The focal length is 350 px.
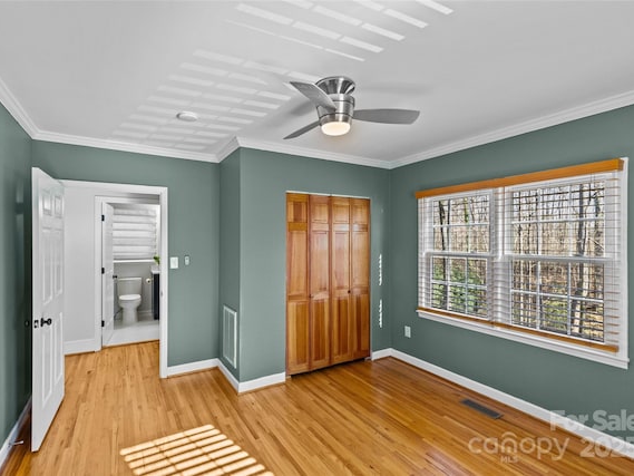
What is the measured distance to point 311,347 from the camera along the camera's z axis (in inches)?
155

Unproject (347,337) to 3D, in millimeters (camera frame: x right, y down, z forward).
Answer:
(358, 1192, 4217)

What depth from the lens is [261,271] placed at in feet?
11.9

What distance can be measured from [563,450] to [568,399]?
42 centimetres

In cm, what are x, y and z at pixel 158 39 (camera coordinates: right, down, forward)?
(-81, -101, 176)

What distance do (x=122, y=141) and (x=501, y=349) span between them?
13.8ft

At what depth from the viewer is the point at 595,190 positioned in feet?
8.83

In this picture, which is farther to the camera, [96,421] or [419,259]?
[419,259]

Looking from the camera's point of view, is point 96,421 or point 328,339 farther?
point 328,339

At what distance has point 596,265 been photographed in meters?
2.69

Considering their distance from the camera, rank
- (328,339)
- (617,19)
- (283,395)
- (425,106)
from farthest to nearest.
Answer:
(328,339) → (283,395) → (425,106) → (617,19)

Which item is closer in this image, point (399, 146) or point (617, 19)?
point (617, 19)

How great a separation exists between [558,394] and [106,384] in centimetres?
421

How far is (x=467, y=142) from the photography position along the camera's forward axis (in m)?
3.53

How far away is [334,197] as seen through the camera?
4123 millimetres

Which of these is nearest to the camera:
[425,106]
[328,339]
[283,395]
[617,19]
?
[617,19]

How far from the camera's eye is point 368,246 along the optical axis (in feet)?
14.4

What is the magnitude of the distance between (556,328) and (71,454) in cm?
381

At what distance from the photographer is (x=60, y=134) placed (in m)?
3.27

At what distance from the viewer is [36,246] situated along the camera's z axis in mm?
2453

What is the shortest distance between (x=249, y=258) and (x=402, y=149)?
2.06 m

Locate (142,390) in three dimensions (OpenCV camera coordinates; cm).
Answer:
(-176, 153, 348)

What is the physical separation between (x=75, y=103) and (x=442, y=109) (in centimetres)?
278
